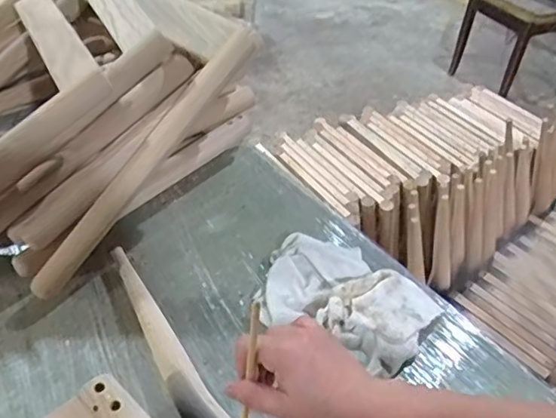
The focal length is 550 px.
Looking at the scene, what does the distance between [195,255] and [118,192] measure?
0.463 feet

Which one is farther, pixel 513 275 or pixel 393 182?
pixel 393 182

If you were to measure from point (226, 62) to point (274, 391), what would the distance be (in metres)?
0.444

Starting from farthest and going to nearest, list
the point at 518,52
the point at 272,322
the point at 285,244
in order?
the point at 518,52
the point at 285,244
the point at 272,322

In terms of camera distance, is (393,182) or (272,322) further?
(393,182)

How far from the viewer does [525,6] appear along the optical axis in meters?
2.249

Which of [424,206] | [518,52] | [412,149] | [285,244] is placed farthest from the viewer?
[518,52]

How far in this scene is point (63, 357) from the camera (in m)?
0.628

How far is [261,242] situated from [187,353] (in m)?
0.209

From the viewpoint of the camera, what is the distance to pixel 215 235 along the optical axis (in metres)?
0.798

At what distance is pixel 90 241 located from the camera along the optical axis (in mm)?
676

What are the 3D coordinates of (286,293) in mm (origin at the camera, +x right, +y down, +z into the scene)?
(11, 105, 690)

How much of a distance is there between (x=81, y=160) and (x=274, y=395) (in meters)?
0.443

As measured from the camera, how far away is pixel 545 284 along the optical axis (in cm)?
135.2

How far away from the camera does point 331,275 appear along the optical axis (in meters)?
0.716

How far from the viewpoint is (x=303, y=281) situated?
704mm

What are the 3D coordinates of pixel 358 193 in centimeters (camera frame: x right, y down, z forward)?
(22.3, -4.3, 151.8)

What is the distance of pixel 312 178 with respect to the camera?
1.541m

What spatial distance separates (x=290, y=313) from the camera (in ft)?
2.212

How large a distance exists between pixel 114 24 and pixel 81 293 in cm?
36.8

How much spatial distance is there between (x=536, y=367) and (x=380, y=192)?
58.7cm

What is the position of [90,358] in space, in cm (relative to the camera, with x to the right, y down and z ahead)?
(-21.4, 17.0, 62.8)

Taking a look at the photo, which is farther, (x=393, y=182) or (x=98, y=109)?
(x=393, y=182)
